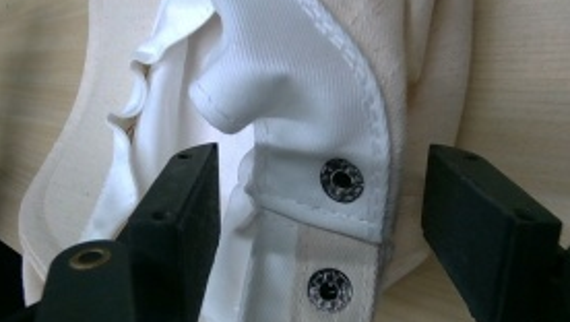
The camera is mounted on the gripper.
Depth check: is the point at 48,79 in front of the point at 283,188 from the camera's point of view?
=> No
I'd like the distance from the camera to the point at 343,310. [centimetres] Just the number.
=> 9.8
What's the z-distance of the point at 71,318 from the camera? [centimetres] Just the number.
=> 5.6
Length of the straight line joining the point at 283,188 and the point at 48,79? [centimetres] Just the number.
=> 31.1
Please verify whether the lens is less than 4.1 cm from the point at 476,168.
=> No
Need depth of the point at 186,240 from the camera. [centimetres] Just the number.
=> 7.5
the depth at the point at 548,312? [centimetres] Just the number.
=> 7.0
